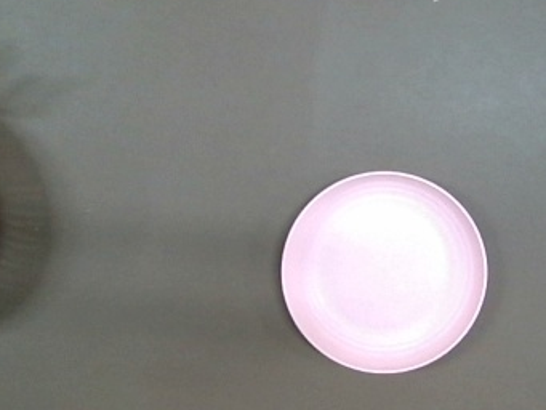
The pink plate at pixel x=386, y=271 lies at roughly 23.6 inches from the camera.
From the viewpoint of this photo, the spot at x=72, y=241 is 25.9 inches away.
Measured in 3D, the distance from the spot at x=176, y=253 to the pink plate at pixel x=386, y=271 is 8.3 inches.
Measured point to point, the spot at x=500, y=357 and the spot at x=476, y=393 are 1.7 inches apart.
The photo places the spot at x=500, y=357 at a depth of 23.3 inches.
